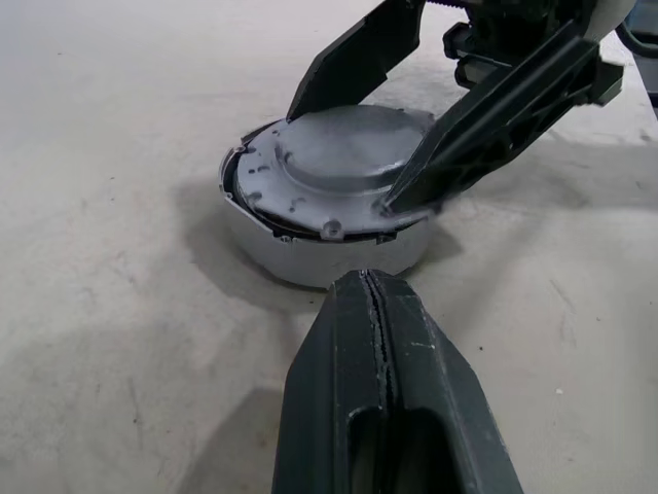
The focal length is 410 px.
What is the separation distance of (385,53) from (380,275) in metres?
0.122

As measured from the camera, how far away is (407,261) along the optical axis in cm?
15.1

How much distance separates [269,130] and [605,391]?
0.519ft

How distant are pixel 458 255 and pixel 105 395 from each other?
0.471ft

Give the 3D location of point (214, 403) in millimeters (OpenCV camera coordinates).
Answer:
(-37, 51, 130)

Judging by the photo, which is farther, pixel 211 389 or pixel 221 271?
pixel 221 271

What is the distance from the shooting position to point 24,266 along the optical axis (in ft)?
0.554

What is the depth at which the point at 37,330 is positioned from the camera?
147mm

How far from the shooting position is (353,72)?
17.0 cm

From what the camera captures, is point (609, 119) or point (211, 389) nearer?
point (211, 389)

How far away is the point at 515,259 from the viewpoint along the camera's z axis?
173 millimetres

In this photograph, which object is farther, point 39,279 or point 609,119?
point 609,119

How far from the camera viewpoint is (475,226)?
187mm

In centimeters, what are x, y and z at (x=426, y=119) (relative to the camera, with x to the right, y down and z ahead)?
(4.1, -5.3, 16.7)

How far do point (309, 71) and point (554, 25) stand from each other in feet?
0.299

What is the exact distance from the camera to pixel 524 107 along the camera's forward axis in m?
0.113

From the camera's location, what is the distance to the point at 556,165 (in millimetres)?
224
